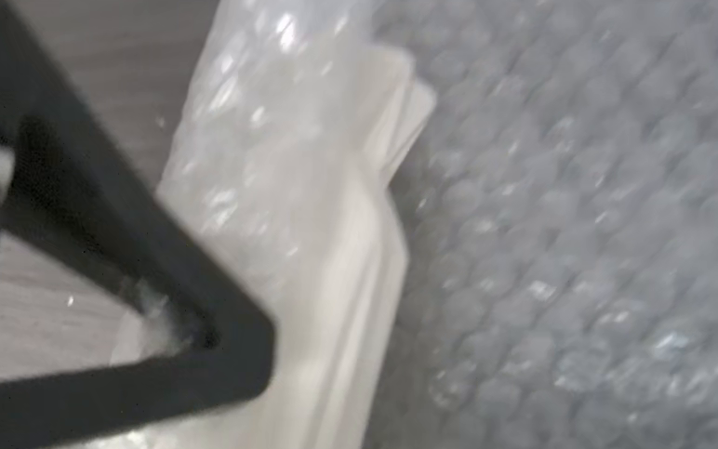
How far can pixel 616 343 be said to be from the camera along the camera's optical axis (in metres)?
0.169

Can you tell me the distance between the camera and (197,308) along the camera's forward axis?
0.099 m

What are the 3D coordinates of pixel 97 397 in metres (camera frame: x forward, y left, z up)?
(0.079, 0.035, -0.021)

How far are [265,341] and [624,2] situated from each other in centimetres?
13.0

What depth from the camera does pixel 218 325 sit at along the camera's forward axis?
102 millimetres

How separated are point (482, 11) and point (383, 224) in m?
0.086

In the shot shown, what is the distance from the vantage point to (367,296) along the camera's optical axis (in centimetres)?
13.4

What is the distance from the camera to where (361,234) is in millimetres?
136

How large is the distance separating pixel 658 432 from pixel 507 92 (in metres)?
0.085

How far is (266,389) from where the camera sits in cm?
11.8

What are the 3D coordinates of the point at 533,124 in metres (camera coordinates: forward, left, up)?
(0.191, -0.039, 0.021)

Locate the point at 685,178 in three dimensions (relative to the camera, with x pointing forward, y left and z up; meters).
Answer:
(0.178, -0.066, 0.006)

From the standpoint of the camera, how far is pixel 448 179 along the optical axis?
0.191 m

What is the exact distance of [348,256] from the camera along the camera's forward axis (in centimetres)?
13.3

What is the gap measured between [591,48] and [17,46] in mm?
152

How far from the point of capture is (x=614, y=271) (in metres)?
0.174
